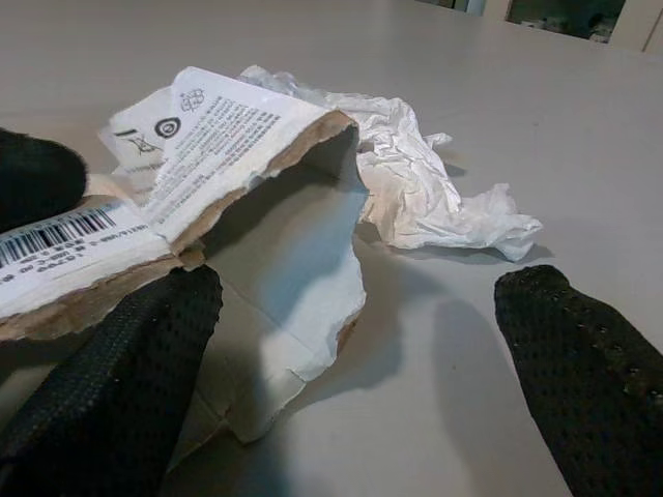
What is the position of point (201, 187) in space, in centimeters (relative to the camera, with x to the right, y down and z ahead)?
(-3.8, -1.6, 12.1)

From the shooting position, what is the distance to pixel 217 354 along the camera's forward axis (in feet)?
0.343

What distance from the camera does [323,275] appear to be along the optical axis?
0.375 ft

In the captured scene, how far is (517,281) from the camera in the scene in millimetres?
92

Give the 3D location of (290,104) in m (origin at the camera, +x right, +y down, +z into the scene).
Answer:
(-0.012, -0.039, 0.119)

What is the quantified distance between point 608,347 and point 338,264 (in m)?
0.065

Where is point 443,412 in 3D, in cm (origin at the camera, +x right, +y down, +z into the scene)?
(2.6, 4.1, 10.0)

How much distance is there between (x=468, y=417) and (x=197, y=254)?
0.080 meters

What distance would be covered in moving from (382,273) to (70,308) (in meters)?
0.089

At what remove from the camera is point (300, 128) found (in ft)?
0.370

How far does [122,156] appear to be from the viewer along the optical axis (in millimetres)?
154

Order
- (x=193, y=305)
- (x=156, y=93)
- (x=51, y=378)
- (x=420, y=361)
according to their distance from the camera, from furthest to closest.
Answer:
(x=156, y=93) → (x=420, y=361) → (x=193, y=305) → (x=51, y=378)

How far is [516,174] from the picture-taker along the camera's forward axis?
0.196 metres

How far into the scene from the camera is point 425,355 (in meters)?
0.113

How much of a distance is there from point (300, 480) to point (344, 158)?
8.1cm

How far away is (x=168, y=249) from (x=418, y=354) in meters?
0.072

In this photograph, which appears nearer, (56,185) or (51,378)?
(51,378)

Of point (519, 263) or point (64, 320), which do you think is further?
point (519, 263)

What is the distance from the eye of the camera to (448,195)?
0.156m

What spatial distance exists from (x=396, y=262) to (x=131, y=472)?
10.1cm

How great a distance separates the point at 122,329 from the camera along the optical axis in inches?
2.68

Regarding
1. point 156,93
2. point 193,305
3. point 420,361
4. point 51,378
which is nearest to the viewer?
point 51,378
